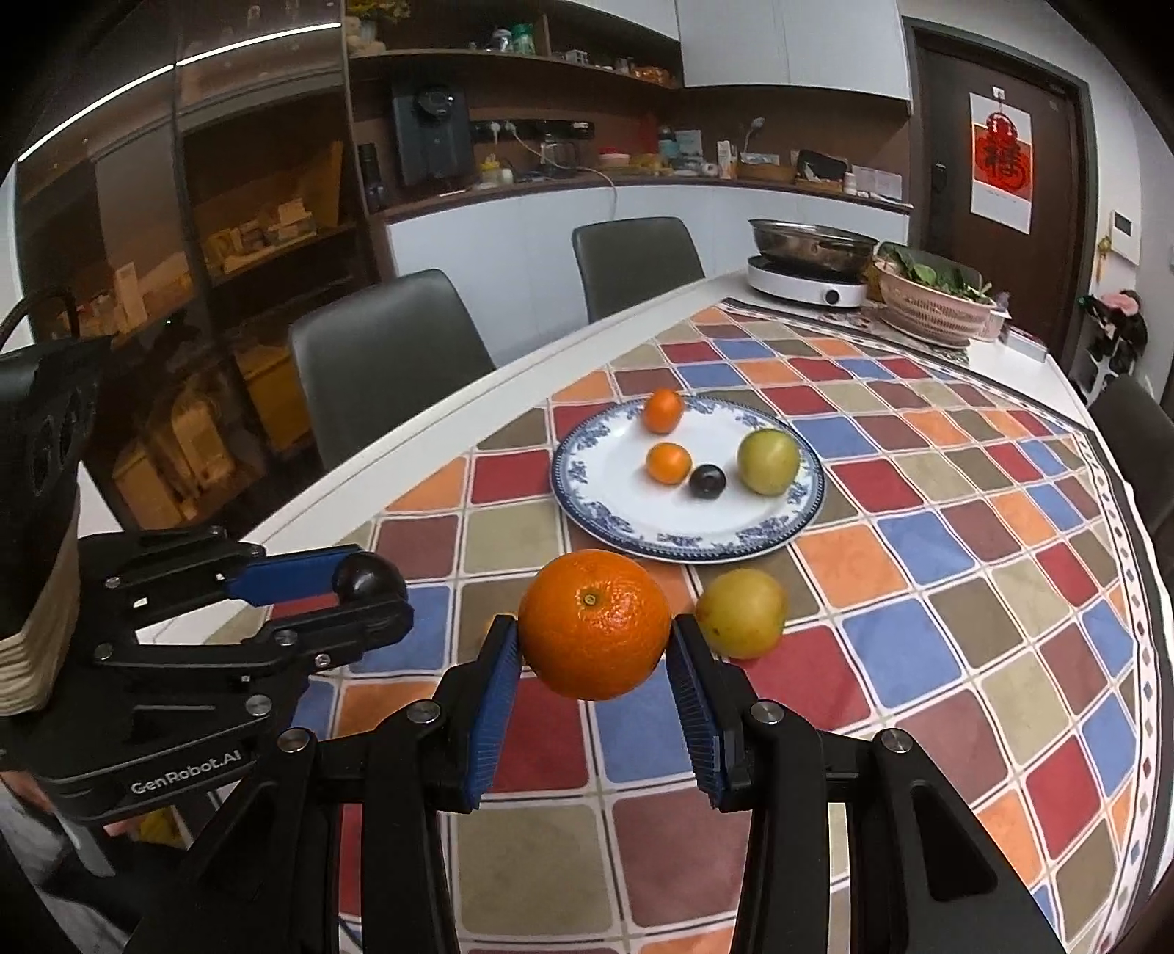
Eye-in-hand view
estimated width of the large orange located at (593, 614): 4 centimeters
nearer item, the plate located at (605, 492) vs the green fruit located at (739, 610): the green fruit
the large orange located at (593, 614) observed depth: 10 centimeters
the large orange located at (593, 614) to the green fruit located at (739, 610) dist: 13 centimeters
